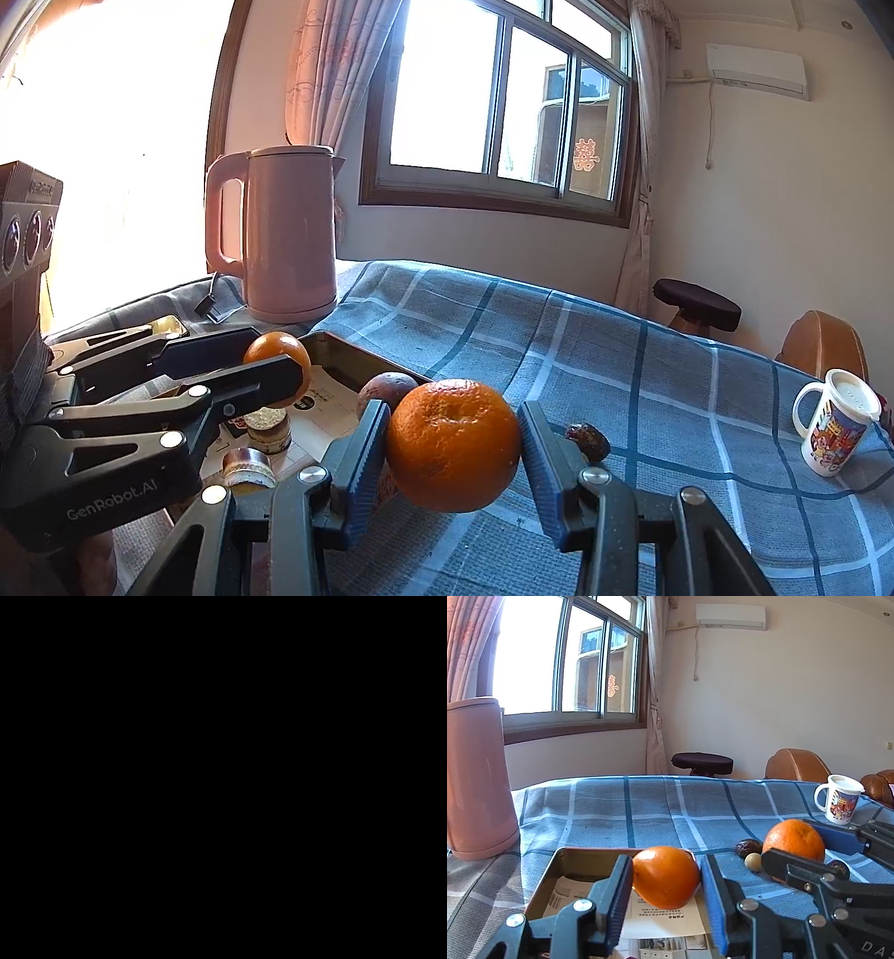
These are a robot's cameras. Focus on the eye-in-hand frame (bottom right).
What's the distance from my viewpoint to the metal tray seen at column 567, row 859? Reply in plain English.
The picture puts the metal tray seen at column 567, row 859 at a depth of 23 centimeters.
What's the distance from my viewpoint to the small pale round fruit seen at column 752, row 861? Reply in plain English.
The picture puts the small pale round fruit seen at column 752, row 861 at a depth of 27 centimeters.
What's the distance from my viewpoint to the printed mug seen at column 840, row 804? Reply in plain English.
The picture puts the printed mug seen at column 840, row 804 at a depth of 43 centimeters.
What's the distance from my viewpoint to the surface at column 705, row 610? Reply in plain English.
The picture puts the surface at column 705, row 610 at a depth of 214 centimeters.
